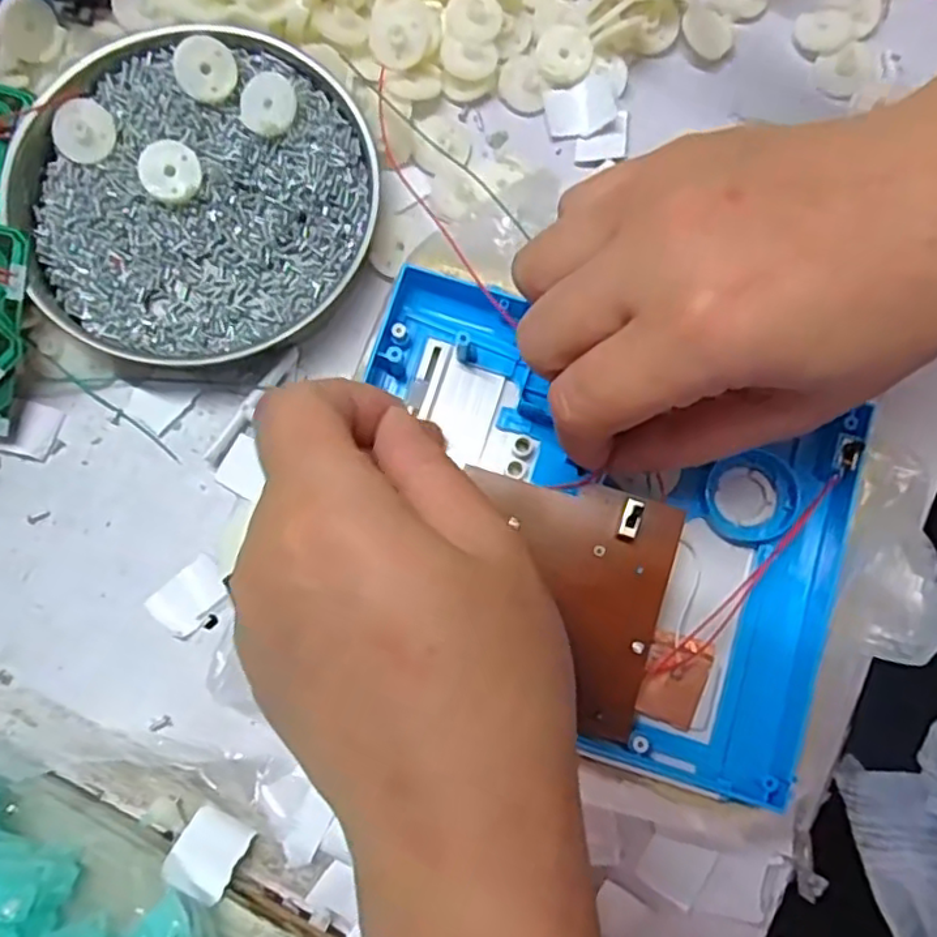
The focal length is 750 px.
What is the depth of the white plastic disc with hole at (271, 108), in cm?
29.1
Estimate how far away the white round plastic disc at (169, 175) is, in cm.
29.1
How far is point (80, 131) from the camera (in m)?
0.285
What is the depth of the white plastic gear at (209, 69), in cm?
29.0
